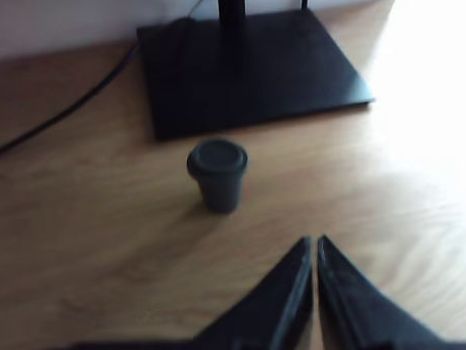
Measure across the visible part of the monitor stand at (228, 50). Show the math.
Real size ≈ 17.8 cm
Edges: (143, 66), (327, 32)
Size in the image = √((327 - 143)² + (66 - 32)²) = 187 px
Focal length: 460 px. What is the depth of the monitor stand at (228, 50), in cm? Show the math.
Distance = focal length · real size / size in the image = 460 · 17.8 / 187 = 43.8 cm
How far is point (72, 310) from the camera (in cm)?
24.3
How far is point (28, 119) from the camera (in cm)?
36.7
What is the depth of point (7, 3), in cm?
41.0
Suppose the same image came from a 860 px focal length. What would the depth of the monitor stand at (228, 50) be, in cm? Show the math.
Distance = focal length · real size / size in the image = 860 · 17.8 / 187 = 81.9 cm
